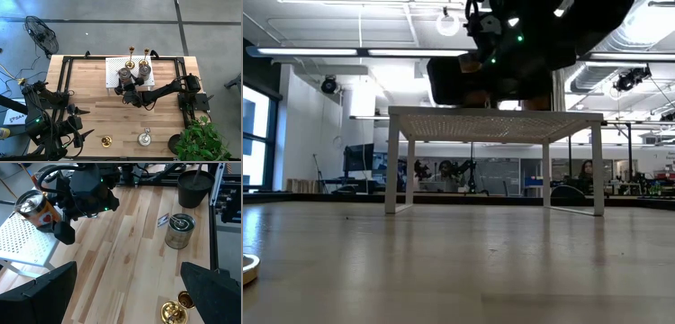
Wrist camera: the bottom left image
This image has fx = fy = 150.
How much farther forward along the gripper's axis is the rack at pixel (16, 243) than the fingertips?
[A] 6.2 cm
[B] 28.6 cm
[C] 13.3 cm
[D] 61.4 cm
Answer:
[B] 28.6 cm
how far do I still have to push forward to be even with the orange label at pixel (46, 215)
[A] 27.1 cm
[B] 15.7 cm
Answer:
[A] 27.1 cm
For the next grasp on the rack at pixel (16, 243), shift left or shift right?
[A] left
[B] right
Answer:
[A] left
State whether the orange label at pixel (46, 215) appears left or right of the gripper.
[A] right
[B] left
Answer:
[B] left
